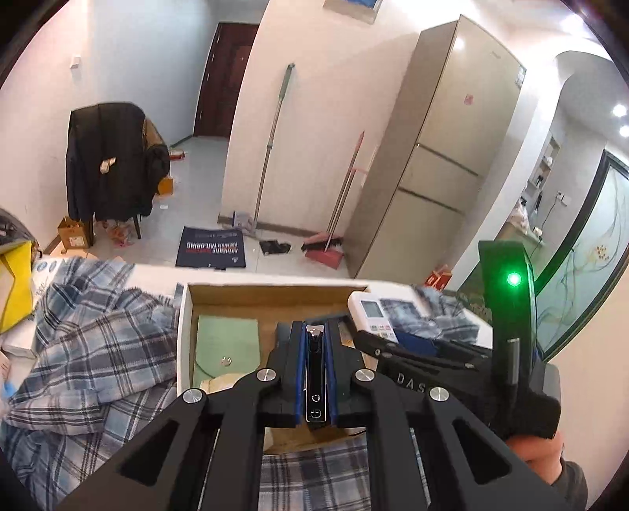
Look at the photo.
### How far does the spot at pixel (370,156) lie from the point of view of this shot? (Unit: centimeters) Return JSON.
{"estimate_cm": 144.6}

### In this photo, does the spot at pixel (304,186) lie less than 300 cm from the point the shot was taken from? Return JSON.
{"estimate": true}

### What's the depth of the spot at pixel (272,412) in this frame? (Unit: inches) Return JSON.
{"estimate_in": 2.6}

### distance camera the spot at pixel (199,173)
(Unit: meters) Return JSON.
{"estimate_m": 2.251}

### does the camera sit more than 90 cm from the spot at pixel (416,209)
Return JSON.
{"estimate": true}

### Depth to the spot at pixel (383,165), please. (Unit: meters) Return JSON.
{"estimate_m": 1.311}

